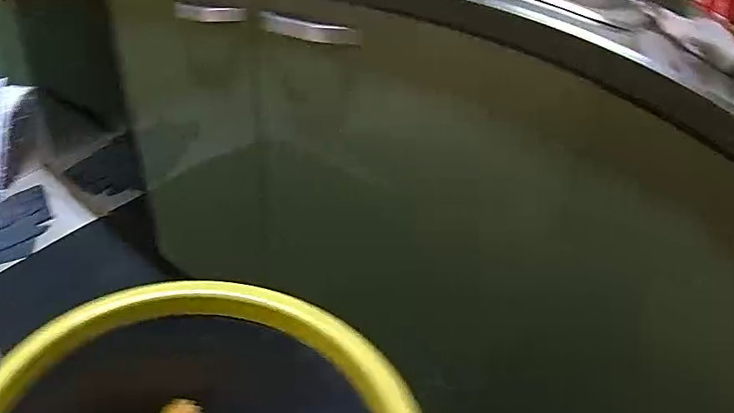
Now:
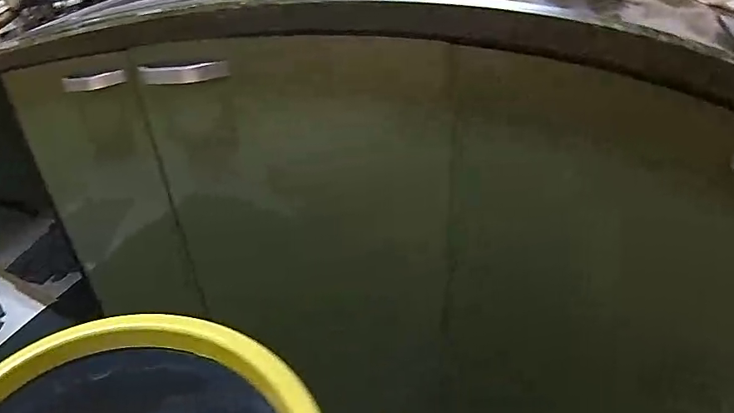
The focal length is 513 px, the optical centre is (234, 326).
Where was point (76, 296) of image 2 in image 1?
[129, 212]
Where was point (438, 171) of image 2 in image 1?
[546, 200]
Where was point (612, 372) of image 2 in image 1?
out of view
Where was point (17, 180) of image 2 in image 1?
[98, 90]
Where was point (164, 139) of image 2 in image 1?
[270, 88]
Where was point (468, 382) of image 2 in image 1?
[512, 402]
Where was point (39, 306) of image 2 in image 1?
[90, 215]
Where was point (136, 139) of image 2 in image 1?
[240, 80]
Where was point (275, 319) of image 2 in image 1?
[338, 290]
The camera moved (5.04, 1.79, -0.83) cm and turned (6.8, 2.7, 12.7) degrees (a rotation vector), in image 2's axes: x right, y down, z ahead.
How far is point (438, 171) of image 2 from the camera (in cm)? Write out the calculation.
Same point in image 1: (546, 200)
Lens distortion: too large to triangulate
Estimated depth ≈ 42.1 cm
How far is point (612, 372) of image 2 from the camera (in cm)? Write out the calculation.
Same point in image 1: out of view, so can't triangulate
Estimated depth ≈ 41.1 cm
